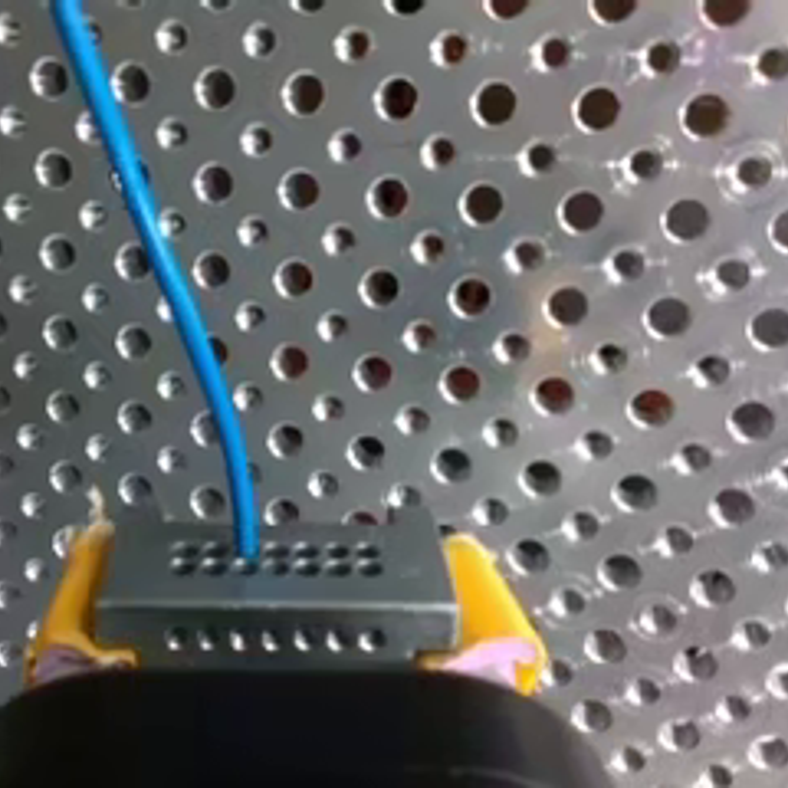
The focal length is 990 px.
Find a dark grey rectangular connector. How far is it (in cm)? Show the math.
Position in the image: (339, 599)
Edge pixels: (100, 591), (451, 591)
Apparent span = 451 − 100 = 351 px
Real span ≈ 4.0 cm
Depth = focal length × real span ÷ apparent span = 990 × 4.0 ÷ 351 = 11.3 cm
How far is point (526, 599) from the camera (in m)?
0.238
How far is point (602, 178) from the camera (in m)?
0.202
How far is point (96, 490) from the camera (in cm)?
26.3
